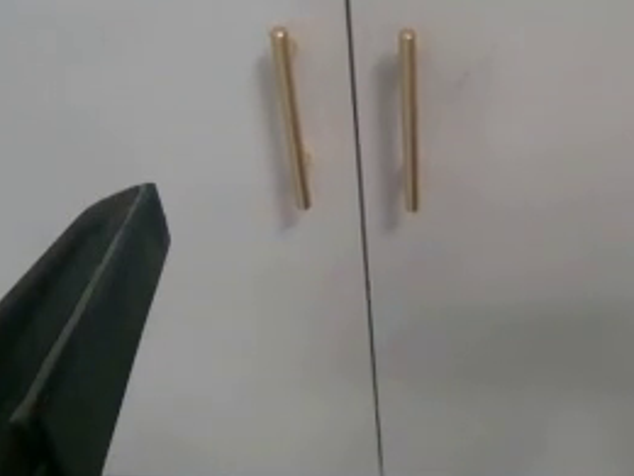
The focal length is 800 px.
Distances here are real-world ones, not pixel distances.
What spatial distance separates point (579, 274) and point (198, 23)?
347 mm

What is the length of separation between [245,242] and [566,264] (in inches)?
9.98

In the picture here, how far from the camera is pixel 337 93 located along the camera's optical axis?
0.522 meters

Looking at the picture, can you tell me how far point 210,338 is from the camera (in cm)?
71.8

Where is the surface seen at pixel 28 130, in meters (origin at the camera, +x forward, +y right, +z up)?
(0.571, -0.196, 0.074)

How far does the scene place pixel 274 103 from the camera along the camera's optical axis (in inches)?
21.06

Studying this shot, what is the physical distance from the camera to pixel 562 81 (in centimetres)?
49.9

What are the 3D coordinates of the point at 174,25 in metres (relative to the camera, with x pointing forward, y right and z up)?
(0.500, -0.086, 0.130)

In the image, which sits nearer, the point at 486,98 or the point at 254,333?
the point at 486,98

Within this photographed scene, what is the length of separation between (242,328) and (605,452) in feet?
1.317

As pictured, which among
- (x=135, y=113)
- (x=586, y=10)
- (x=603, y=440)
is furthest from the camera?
(x=603, y=440)

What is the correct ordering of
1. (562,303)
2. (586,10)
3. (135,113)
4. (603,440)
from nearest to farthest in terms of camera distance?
(586,10) < (135,113) < (562,303) < (603,440)

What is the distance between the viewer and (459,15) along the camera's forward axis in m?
0.474

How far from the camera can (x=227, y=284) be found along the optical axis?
26.25 inches

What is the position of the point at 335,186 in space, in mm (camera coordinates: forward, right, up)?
(581, 14, 37)

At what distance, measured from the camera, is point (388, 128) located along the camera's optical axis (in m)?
0.538

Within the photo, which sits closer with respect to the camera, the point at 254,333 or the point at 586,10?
the point at 586,10

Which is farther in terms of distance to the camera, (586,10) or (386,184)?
(386,184)

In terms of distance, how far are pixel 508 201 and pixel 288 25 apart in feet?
0.673

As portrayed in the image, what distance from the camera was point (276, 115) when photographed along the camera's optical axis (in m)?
0.541

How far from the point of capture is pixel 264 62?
0.512 m

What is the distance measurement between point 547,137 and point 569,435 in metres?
0.380

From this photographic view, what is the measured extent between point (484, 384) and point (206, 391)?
263 mm
